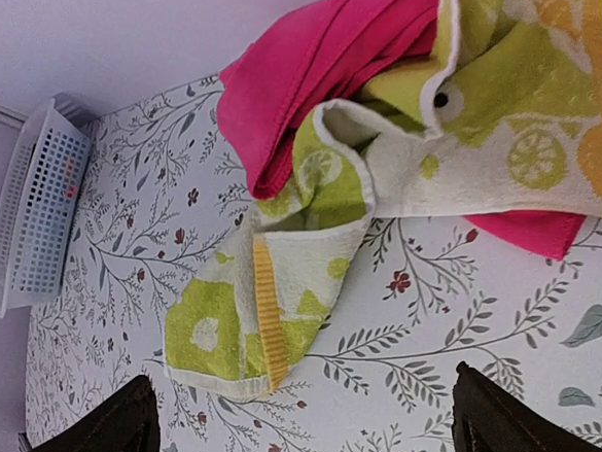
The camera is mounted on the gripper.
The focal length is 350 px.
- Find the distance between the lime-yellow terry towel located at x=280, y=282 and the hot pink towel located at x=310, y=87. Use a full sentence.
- As the crow flies, the lime-yellow terry towel located at x=280, y=282 to the hot pink towel located at x=310, y=87 is 12.0 centimeters.
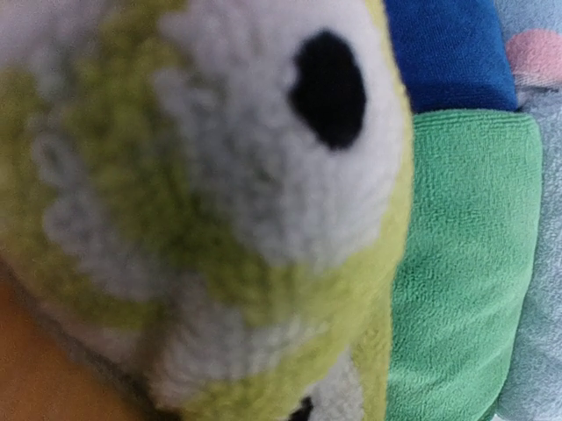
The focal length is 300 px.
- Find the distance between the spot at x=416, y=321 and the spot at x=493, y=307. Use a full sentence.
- As the crow flies, the spot at x=416, y=321 to the spot at x=493, y=307 is 3.3 centimeters.
